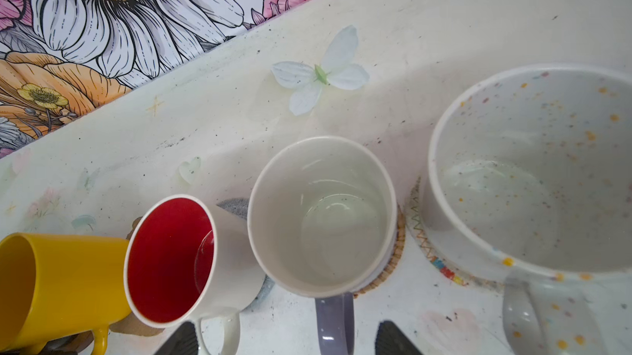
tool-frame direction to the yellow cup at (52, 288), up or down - Down
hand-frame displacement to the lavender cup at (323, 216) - Right by 3cm, down by 4cm and forward by 13cm
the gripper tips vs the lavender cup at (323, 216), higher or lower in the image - Lower
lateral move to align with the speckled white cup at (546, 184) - Right by 17cm
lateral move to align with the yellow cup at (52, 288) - Left by 17cm
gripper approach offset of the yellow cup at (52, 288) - 7cm
